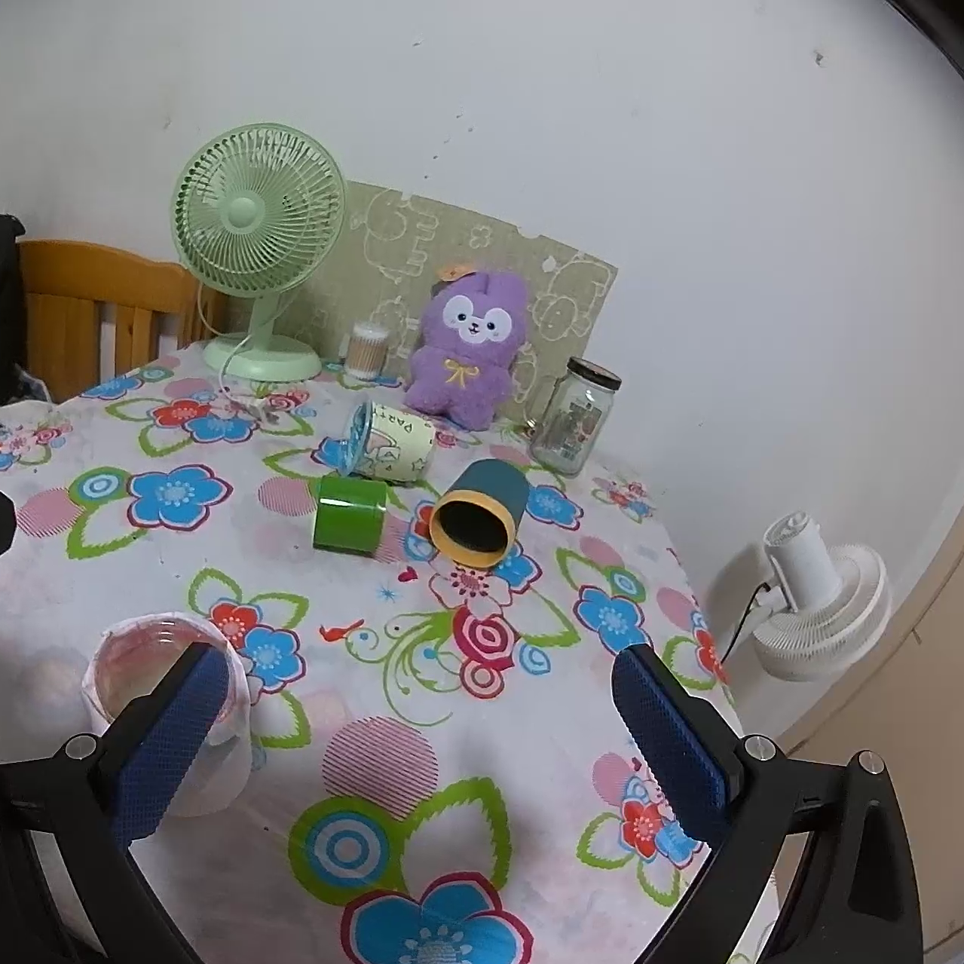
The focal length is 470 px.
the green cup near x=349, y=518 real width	4.6 cm
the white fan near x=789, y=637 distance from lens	55.1 cm
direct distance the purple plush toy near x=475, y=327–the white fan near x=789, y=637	68.1 cm
